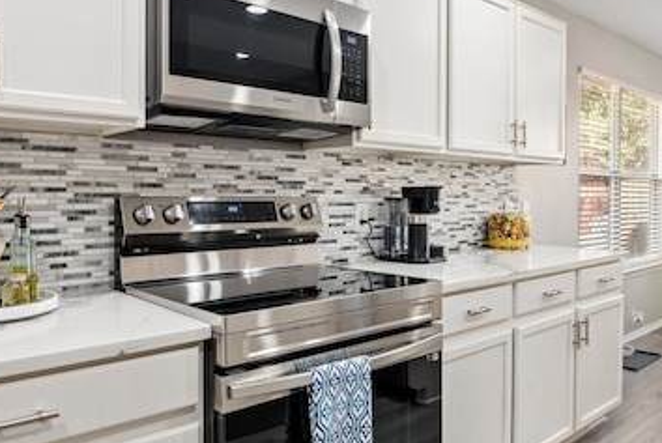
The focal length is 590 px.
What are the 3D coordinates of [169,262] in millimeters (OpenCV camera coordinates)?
(-528, 131, 1950)

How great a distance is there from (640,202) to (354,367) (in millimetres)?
4529

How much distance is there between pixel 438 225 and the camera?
3.08m

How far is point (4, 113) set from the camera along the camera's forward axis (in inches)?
55.6

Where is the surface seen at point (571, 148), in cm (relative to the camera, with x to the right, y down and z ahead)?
(170, -52, 416)

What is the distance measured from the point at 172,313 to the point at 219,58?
0.74 metres

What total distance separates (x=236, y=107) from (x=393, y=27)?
2.98 ft

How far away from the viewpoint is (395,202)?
107 inches

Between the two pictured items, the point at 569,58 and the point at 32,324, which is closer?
the point at 32,324

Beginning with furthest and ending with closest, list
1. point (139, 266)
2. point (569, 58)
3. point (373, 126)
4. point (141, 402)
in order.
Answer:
point (569, 58) > point (373, 126) > point (139, 266) > point (141, 402)

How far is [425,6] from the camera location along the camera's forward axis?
96.5 inches

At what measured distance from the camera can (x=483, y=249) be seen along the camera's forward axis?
10.9 feet

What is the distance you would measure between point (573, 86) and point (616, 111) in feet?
2.94

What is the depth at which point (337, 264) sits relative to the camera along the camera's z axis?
2.55m

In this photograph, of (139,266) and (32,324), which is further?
(139,266)

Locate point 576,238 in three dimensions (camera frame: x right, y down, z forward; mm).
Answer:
(1766, 114, 4256)

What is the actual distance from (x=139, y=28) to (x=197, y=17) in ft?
0.54

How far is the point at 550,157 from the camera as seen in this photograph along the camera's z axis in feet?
10.7

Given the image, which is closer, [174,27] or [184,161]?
[174,27]

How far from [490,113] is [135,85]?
1.78 meters

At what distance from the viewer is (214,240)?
2.07m

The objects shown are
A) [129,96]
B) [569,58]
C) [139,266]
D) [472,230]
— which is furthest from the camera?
[569,58]

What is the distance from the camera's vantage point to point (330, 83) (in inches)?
77.6
